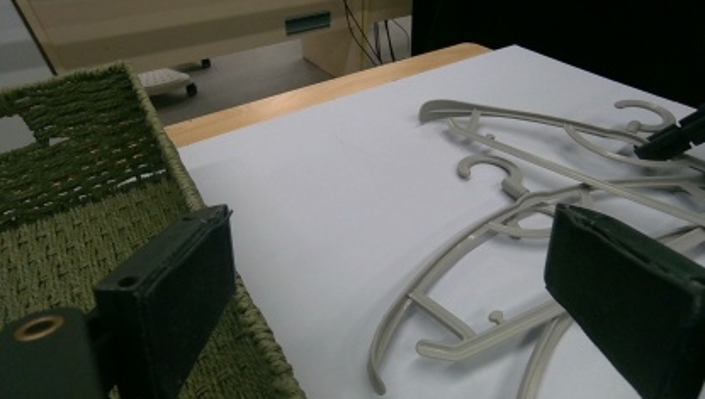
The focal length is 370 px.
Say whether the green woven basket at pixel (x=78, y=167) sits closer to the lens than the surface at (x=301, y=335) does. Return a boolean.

false

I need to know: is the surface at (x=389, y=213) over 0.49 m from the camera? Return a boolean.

false

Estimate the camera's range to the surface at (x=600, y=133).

0.434 m

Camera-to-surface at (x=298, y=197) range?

0.357 m

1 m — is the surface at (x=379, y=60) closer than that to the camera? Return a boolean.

false

